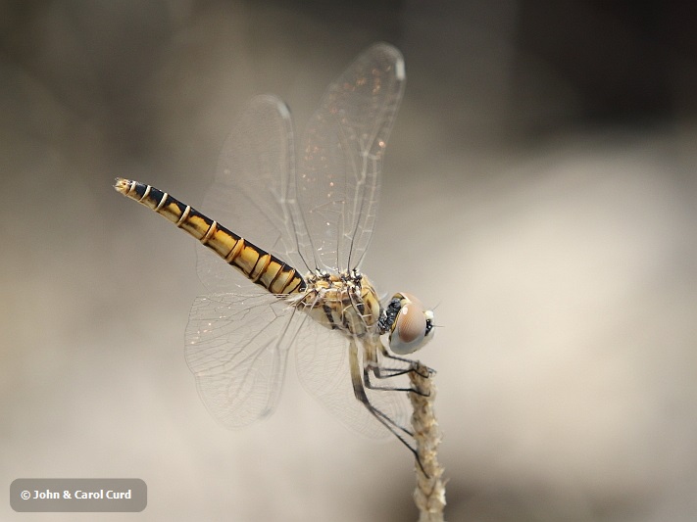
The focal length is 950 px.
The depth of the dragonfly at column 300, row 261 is 0.09 m.
